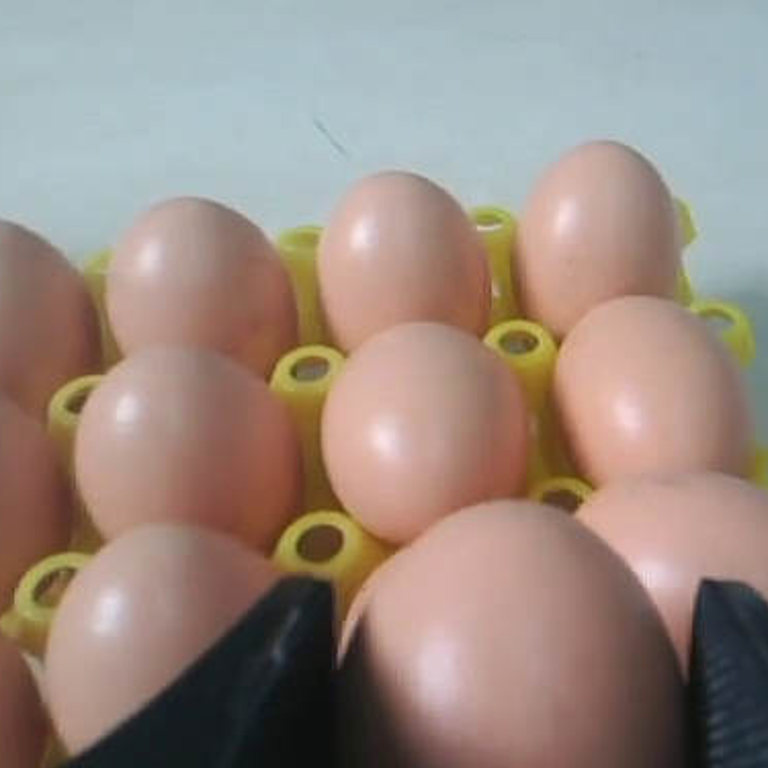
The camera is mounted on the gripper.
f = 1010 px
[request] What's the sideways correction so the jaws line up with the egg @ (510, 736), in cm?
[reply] 0.1 left
